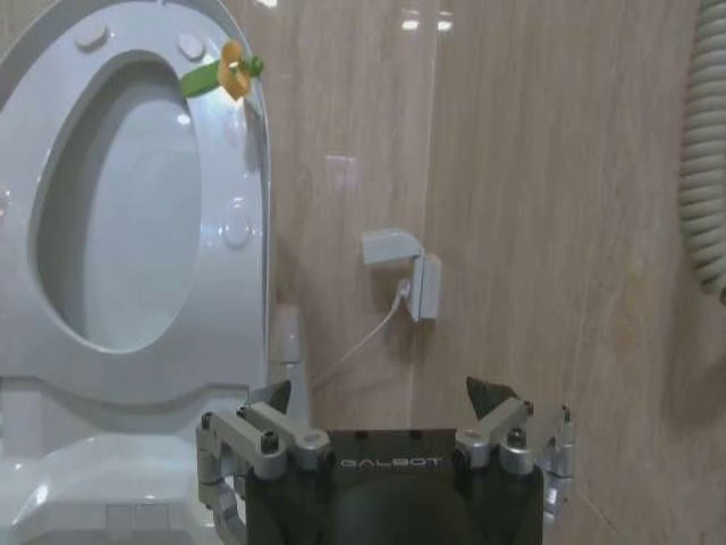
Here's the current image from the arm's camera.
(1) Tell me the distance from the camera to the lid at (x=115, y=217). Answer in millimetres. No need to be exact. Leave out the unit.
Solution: 512
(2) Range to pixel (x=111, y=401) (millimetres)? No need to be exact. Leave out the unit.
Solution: 457
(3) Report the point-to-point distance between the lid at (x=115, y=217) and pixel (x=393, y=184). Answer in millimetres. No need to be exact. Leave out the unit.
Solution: 498
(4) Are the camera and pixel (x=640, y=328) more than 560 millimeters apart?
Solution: no
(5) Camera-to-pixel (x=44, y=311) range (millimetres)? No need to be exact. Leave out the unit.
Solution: 436
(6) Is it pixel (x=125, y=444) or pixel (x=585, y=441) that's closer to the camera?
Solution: pixel (x=585, y=441)
